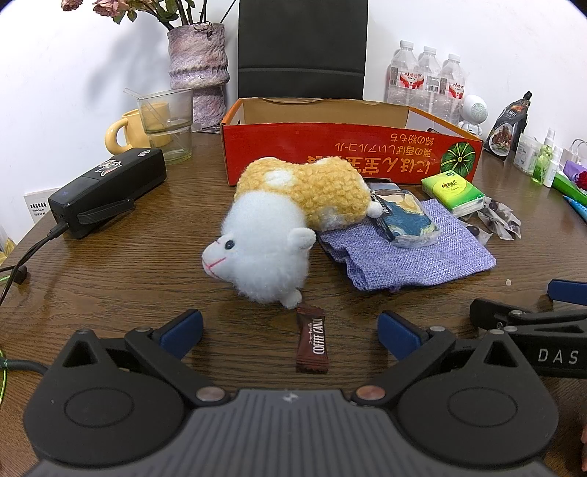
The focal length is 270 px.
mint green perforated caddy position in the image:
mint green perforated caddy not found
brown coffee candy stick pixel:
(x=312, y=341)
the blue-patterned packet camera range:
0.206m
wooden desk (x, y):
(x=128, y=264)
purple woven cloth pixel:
(x=421, y=257)
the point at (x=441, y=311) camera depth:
0.159m
